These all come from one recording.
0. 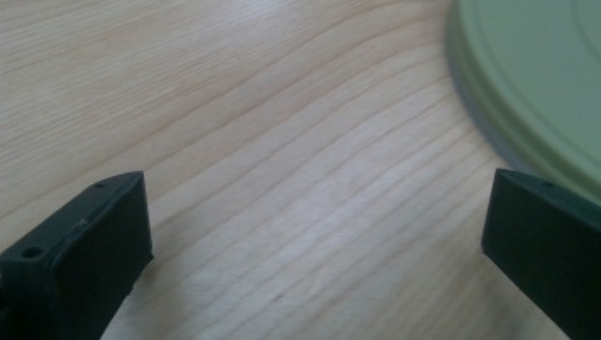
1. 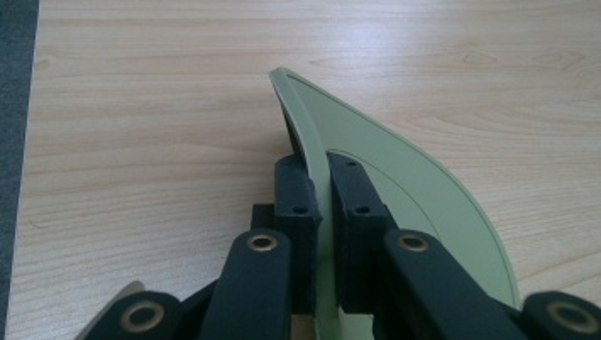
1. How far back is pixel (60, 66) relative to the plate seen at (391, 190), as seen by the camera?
1.3in
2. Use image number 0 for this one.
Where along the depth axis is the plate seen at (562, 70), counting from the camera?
5.0in
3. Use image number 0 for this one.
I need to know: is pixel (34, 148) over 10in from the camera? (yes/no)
no
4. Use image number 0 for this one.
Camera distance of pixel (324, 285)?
3.9in
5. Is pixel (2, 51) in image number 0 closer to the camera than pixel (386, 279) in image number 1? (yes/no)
no
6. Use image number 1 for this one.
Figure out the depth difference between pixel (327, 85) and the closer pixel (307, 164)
5.2in
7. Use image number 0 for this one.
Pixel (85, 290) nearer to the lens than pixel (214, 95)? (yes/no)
yes
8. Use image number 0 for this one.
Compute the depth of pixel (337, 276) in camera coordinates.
4.0in
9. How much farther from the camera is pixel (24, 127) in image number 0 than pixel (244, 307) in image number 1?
2.4in
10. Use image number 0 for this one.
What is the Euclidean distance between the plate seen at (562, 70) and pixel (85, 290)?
5.9in
